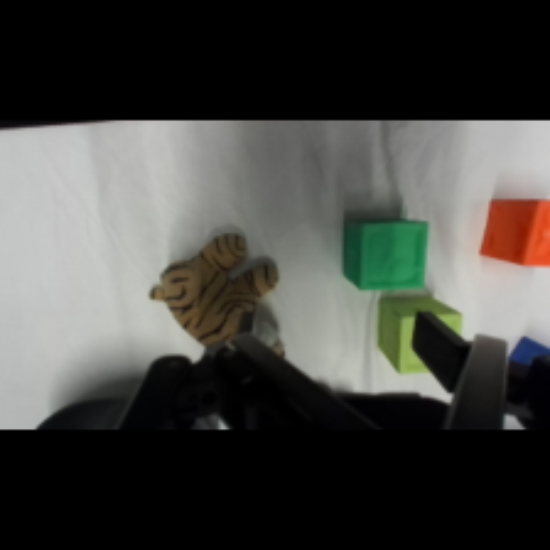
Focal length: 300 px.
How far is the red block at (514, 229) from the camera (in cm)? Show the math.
Real size ~ 5.5 cm
Opposite edges: (514, 200), (514, 261)
Size in pixels = 261 - 200 = 61 px
Depth = focal length * real size / size in pixels = 300 * 5.5 / 61 = 27.0 cm
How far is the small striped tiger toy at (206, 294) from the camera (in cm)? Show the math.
Real size ~ 9.2 cm
Opposite edges: (182, 325), (247, 245)
Size in pixels = sqrt((247 - 182)**2 + (325 - 245)**2) = 103 px
Depth = focal length * real size / size in pixels = 300 * 9.2 / 103 = 26.8 cm
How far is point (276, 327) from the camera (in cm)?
30.9
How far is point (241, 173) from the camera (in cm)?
27.4
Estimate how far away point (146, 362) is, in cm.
31.1
